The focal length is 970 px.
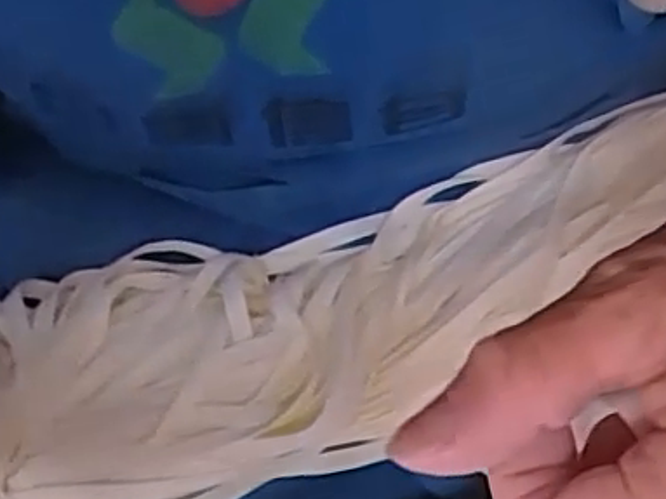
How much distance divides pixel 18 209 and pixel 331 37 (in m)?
0.186

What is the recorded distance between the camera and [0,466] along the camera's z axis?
1.289 ft

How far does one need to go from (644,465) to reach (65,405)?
0.873 ft

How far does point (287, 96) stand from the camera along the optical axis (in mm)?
343

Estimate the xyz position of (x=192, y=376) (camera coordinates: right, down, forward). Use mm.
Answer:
(-51, 48, 384)

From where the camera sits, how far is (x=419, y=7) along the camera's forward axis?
0.317 meters

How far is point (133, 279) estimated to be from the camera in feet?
1.332

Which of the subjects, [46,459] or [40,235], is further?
[40,235]

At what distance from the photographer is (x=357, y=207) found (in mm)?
410

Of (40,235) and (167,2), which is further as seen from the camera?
(40,235)

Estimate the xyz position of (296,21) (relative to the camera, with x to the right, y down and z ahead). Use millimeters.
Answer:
(-10, -73, 321)

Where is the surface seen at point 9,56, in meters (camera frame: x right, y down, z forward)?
(-0.104, -0.064, 0.351)

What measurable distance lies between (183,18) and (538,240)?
160 millimetres

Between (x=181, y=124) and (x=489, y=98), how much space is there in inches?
4.30

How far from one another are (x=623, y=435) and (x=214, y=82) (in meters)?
0.196

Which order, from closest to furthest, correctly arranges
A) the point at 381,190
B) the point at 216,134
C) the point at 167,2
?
the point at 167,2
the point at 216,134
the point at 381,190

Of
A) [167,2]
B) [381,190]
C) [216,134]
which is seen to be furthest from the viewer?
[381,190]

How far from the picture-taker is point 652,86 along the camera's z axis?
1.311 feet

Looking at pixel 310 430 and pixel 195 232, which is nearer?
pixel 310 430

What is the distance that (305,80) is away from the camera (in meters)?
0.338

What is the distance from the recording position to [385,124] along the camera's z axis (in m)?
0.351

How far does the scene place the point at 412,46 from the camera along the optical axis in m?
0.328
